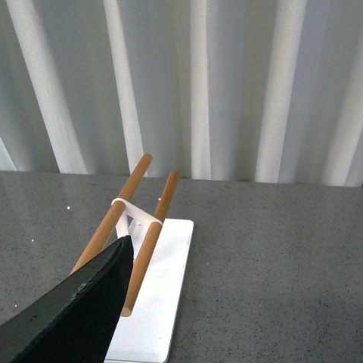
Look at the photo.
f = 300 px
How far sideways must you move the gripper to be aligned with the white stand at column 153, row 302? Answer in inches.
4.1 to the left
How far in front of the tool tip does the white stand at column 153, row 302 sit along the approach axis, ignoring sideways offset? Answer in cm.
19.3
